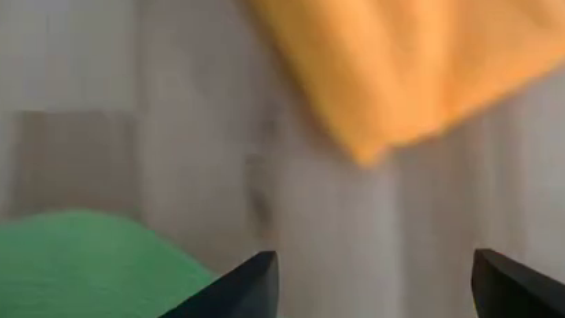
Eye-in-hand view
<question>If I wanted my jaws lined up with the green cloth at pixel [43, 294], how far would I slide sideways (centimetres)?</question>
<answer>Left by 9.3 cm.</answer>
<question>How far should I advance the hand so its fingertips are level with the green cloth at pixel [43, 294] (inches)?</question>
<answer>0.3 in.</answer>
